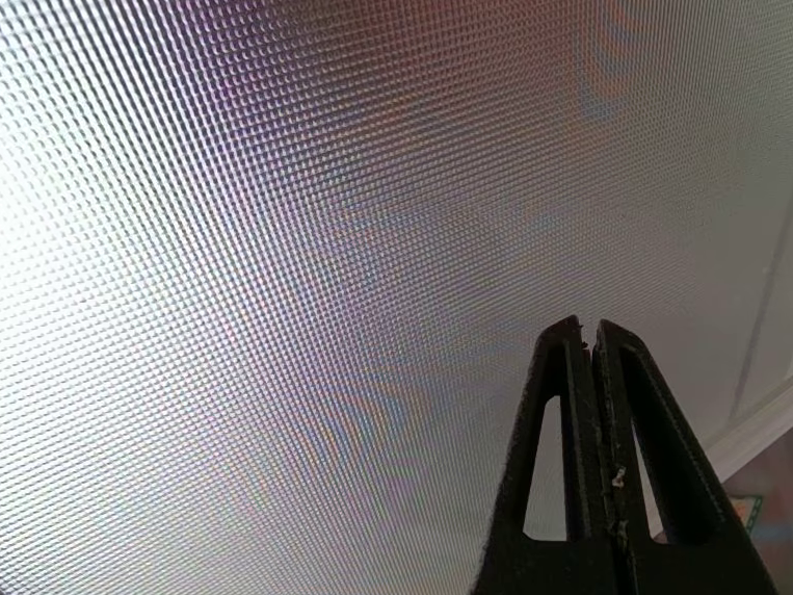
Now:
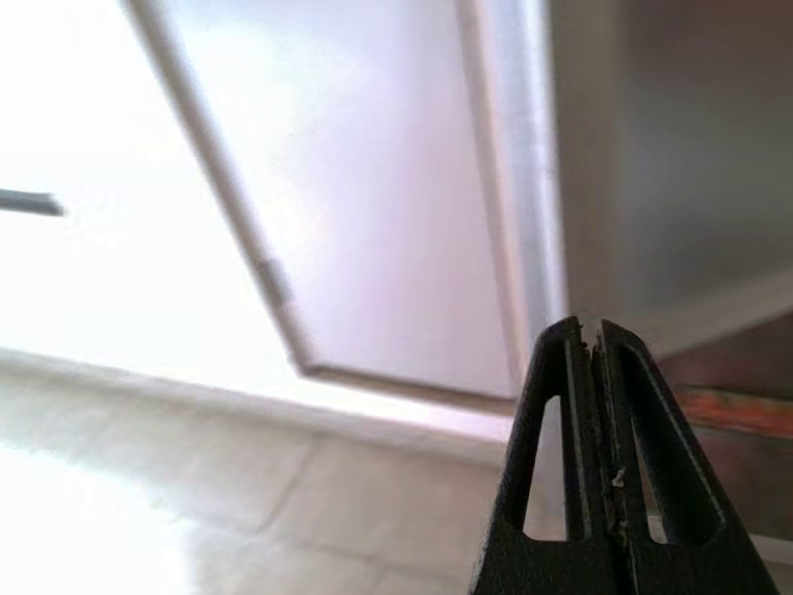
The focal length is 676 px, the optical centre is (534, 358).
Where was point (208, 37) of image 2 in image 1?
out of view
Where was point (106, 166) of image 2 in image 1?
out of view
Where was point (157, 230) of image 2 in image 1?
out of view
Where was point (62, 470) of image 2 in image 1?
out of view
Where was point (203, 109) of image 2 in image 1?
out of view
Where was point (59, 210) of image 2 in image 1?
out of view
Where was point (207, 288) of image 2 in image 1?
out of view
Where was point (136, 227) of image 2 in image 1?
out of view
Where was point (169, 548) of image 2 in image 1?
out of view
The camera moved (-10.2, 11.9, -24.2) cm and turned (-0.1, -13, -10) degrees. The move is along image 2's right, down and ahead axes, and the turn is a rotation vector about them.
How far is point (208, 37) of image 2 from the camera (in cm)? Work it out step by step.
In image 1: out of view, so can't triangulate
Depth by eye ~ 104.2 cm
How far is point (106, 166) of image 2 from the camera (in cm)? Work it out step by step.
In image 1: out of view, so can't triangulate
Depth by eye ~ 126.5 cm
